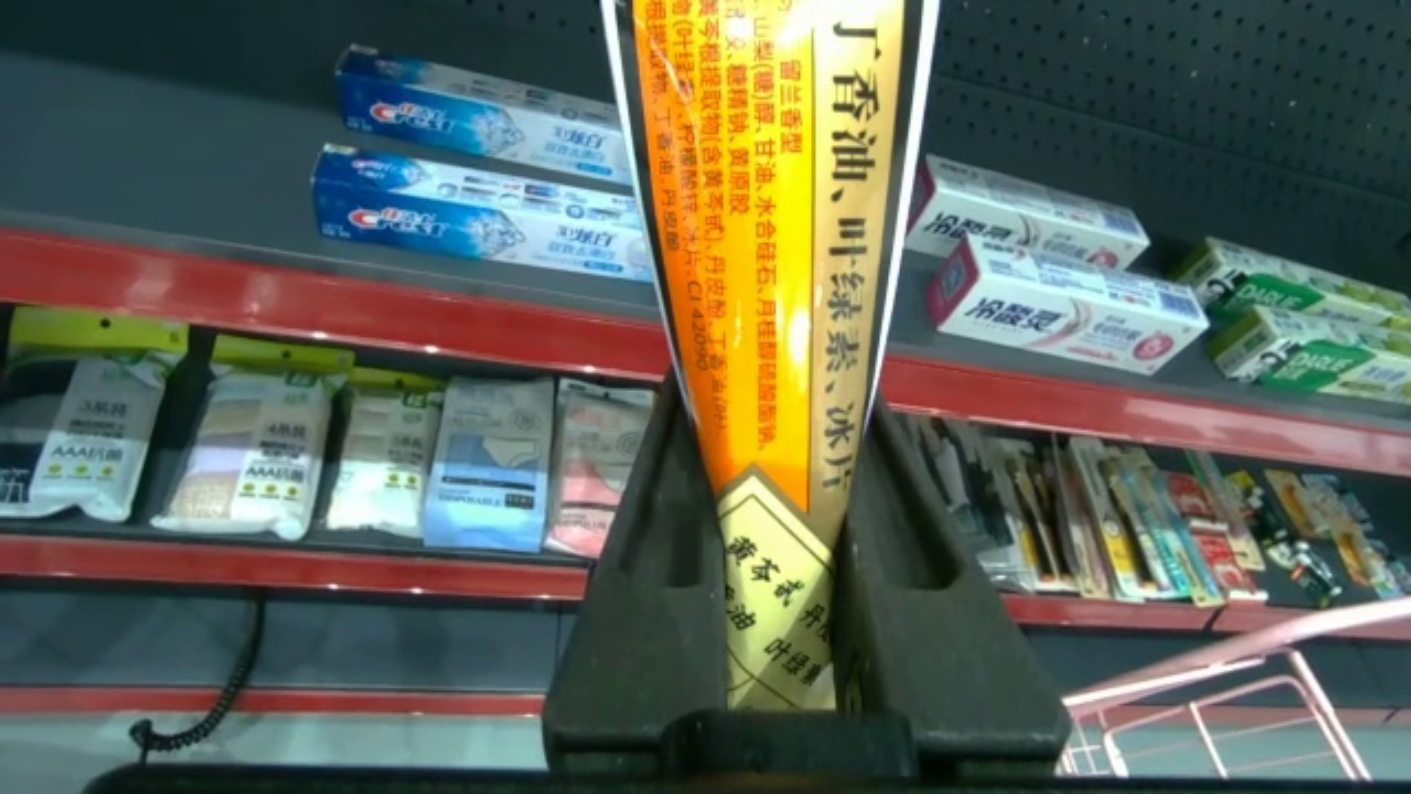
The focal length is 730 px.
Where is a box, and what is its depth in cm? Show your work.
Pixel: (1026, 298)
Opposite edges: (936, 279), (1195, 335)
Span in pixels = √((1195 - 936)² + (335 - 279)²) = 265 px
True span ≈ 19.3 cm
Depth = focal length · true span / span in pixels = 730 · 19.3 / 265 = 53.2 cm
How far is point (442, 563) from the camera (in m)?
0.738
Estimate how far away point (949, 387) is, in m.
0.511
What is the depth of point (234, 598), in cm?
102.3
